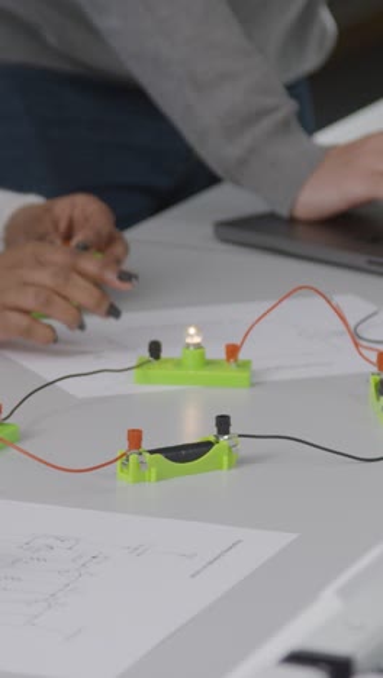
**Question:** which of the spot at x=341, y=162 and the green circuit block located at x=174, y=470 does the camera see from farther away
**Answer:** the spot at x=341, y=162

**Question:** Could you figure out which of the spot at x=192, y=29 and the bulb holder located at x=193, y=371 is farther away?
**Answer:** the spot at x=192, y=29

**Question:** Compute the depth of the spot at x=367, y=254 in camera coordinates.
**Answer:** 2.0m

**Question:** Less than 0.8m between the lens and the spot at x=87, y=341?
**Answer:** no

